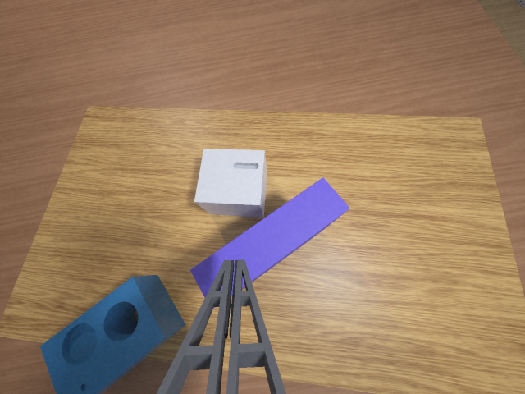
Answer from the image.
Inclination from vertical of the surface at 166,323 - 0°
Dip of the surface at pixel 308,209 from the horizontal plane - 0°
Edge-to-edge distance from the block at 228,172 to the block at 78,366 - 11.2 centimetres
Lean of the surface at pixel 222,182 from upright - 90°
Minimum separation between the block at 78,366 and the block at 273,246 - 8.2 centimetres
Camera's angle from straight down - 18°
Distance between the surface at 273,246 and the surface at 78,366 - 25.3 centimetres
